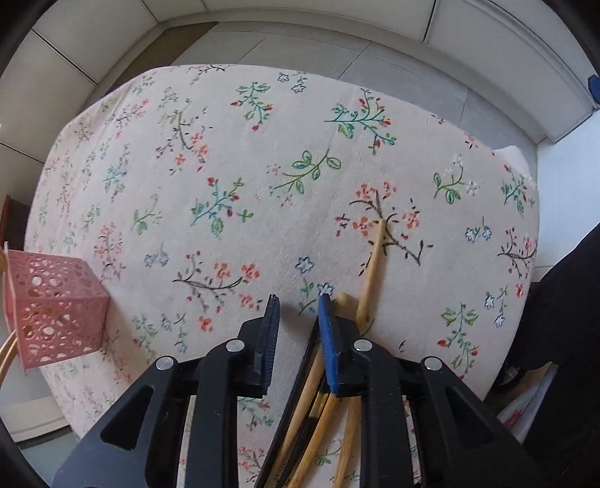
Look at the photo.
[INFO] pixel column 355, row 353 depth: 0.075 m
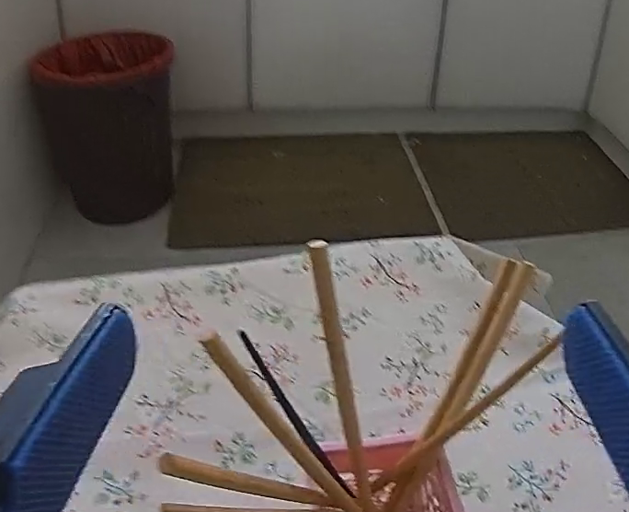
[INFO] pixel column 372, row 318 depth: 0.499 m
